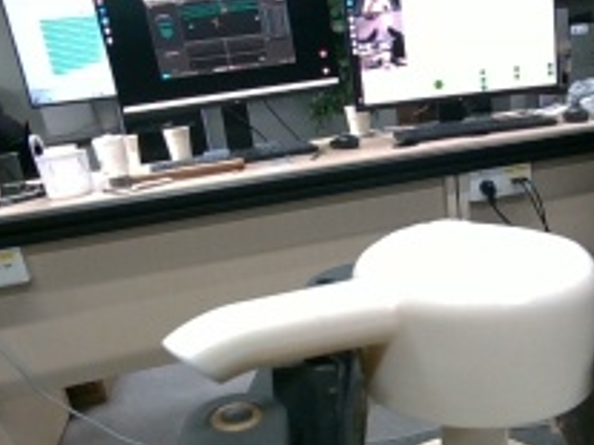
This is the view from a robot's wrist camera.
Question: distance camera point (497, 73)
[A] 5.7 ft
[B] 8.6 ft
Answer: [A]

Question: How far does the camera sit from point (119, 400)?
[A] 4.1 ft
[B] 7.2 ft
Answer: [B]

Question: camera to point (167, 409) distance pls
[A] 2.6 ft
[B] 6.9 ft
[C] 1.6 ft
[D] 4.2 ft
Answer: [B]

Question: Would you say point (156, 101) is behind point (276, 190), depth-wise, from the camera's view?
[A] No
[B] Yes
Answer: [B]

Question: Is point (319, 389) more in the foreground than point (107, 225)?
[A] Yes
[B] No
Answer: [A]

